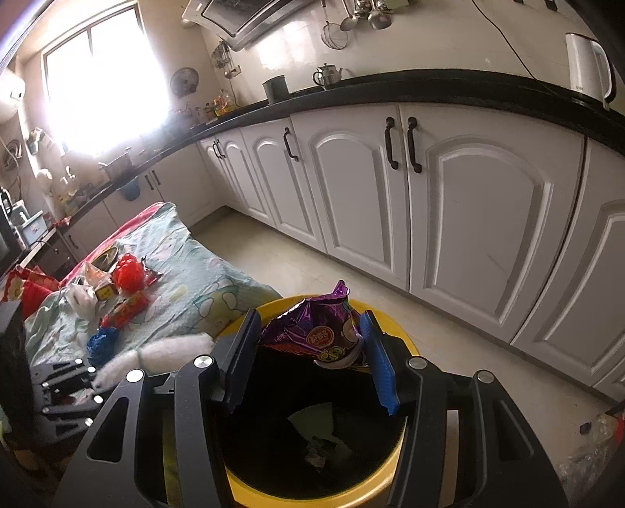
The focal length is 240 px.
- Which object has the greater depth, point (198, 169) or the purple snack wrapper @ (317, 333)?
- point (198, 169)
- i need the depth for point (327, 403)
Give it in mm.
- 374 millimeters
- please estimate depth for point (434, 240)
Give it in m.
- 0.563 meters
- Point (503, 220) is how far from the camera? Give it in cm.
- 37.6 centimeters
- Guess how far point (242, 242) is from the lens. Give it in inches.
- 59.2 inches
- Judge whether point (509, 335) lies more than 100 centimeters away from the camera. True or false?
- false
